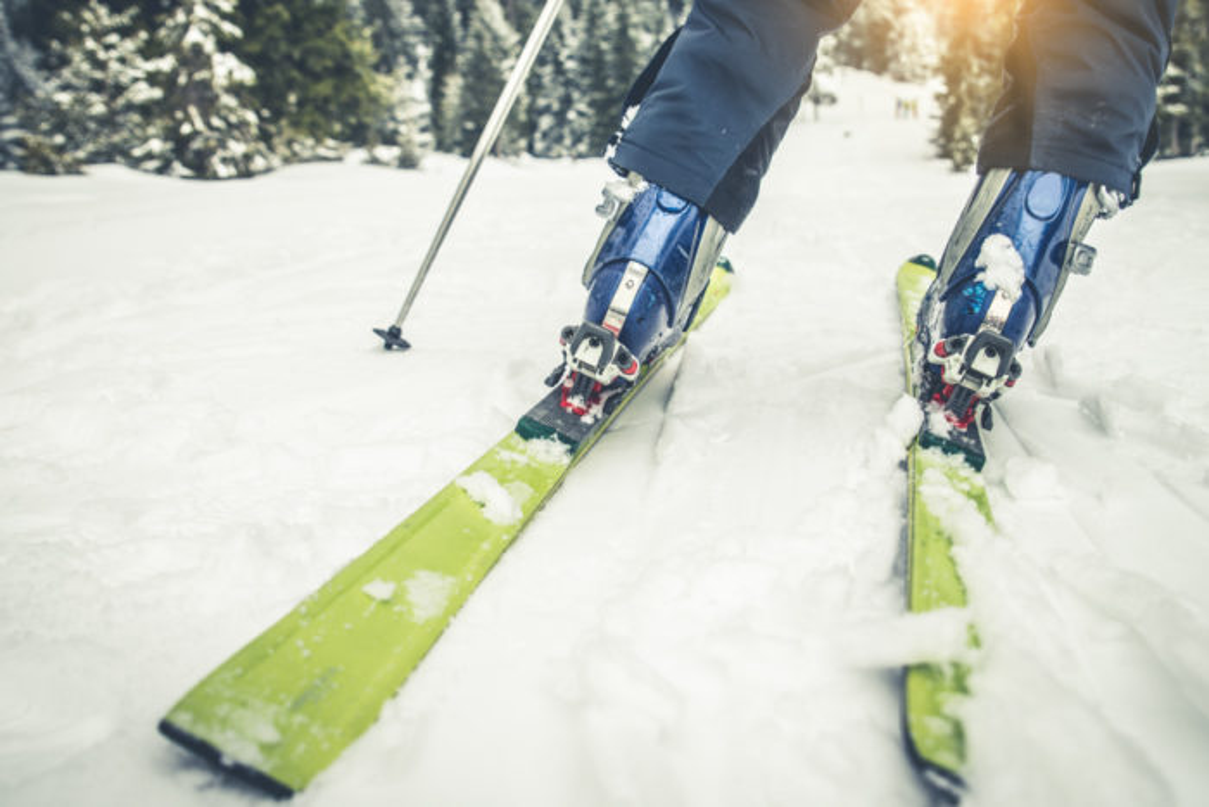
<question>To grasp the yellow-green ski at pixel x=377, y=614, what opening width is needed? Tell me briefly.</question>
<answer>Looks like 3.8 inches.</answer>
<question>which is nearer, the yellow-green ski at pixel x=377, y=614 or the ski boot at pixel x=997, y=294
Tell me briefly.</question>
<answer>The yellow-green ski is closest.</answer>
<question>Is the ski boot at pixel x=997, y=294's width under 10 inches? Write 1 for yes and 0 for no.</question>
<answer>1</answer>
